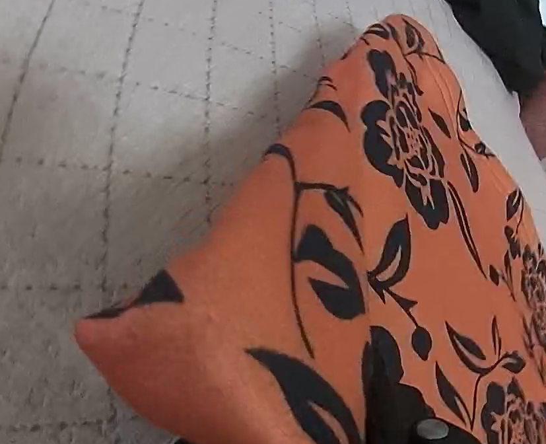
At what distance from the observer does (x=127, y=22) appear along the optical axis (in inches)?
4.94

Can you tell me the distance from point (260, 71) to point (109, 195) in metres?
0.088

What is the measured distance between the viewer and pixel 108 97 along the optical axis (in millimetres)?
111

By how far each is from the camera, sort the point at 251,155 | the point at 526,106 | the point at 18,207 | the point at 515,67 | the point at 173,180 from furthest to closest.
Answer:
the point at 526,106 > the point at 515,67 > the point at 251,155 > the point at 173,180 > the point at 18,207

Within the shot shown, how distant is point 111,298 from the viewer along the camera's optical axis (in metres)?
0.094

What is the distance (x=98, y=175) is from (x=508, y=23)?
0.511m

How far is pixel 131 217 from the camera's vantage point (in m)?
0.104

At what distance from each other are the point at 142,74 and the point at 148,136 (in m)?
0.024

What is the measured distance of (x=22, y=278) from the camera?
81 millimetres

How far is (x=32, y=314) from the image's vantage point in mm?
80

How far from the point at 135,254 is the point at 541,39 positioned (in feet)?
1.922

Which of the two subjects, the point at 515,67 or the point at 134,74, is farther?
the point at 515,67

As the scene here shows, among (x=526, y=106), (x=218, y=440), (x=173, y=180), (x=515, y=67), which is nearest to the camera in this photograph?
(x=218, y=440)

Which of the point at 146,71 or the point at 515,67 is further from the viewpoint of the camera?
the point at 515,67

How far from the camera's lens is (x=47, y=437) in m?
0.071

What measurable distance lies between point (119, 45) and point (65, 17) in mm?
23

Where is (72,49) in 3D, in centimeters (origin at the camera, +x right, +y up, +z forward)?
(-6.5, 5.5, 10.8)

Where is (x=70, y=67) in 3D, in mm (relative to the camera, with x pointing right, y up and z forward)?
(-63, 47, 106)

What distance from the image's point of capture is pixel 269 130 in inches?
5.89

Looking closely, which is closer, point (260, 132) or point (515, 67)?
point (260, 132)

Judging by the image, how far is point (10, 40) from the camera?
3.75 inches

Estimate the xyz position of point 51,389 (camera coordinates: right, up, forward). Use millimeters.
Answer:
(-51, -36, 76)

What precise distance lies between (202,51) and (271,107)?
1.40 inches
